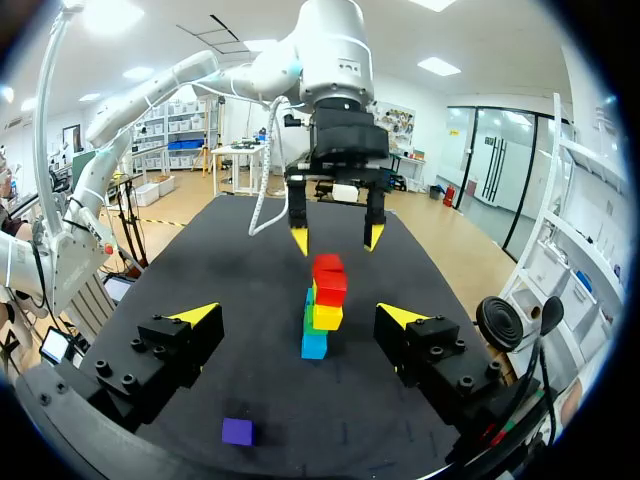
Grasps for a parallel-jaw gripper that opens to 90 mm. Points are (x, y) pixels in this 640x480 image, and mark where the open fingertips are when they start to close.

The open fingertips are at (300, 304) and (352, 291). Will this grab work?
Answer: Yes

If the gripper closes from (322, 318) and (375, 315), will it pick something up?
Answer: No

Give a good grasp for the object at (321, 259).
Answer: [[304, 291], [348, 292]]

